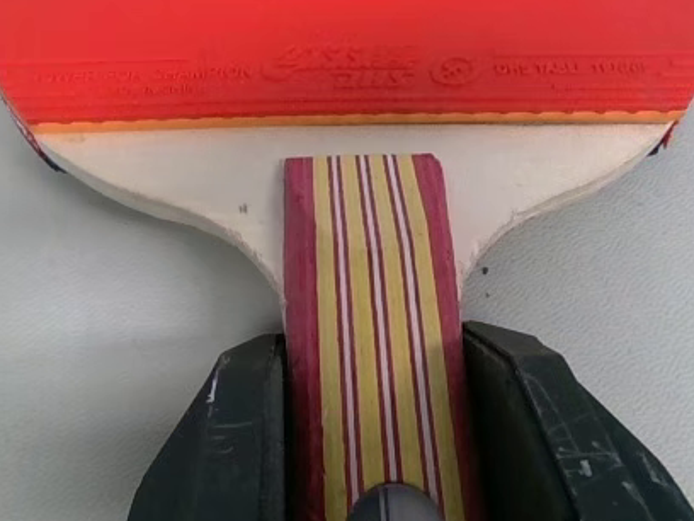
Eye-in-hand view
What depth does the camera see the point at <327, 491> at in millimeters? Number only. 81
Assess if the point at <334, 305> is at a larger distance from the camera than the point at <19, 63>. No
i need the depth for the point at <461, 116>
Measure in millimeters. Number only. 123
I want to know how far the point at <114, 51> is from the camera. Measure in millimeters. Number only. 122
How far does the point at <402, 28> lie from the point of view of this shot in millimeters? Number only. 127
